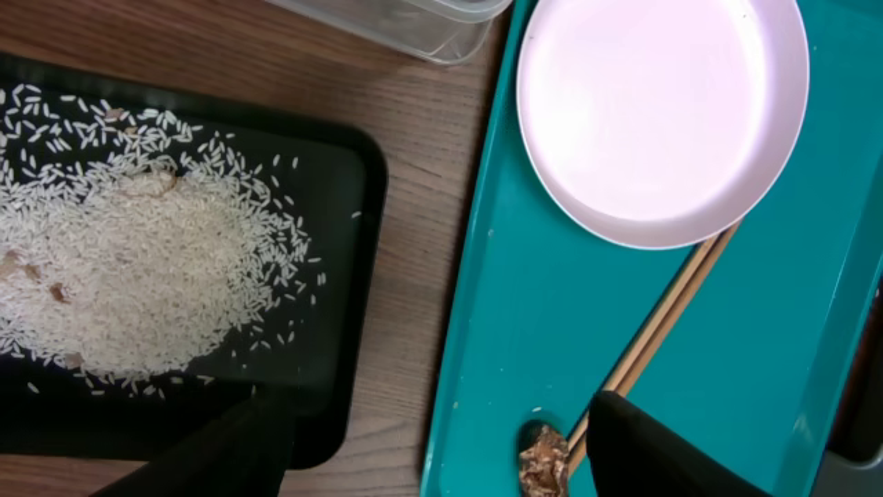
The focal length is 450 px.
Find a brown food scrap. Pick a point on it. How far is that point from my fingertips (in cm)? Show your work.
Where the fingertips would meet: at (438, 408), depth ≈ 9.5 cm
Brown food scrap: at (544, 457), depth ≈ 29.4 cm
Forward = object depth - fingertip depth = 29.4 - 9.5 = 19.9 cm
Right of the fingertips ≈ 6.7 cm
Down from the fingertips ≈ 10.3 cm
Distance = √(forward² + right² + down²) = √(19.9² + 6.7² + 10.3²) = 23.4 cm
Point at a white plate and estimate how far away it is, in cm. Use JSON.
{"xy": [664, 82], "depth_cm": 27.7}
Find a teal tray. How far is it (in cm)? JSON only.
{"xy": [559, 291], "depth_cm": 29.2}
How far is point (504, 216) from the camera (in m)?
0.277
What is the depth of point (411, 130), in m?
0.261
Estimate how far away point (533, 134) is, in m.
0.265
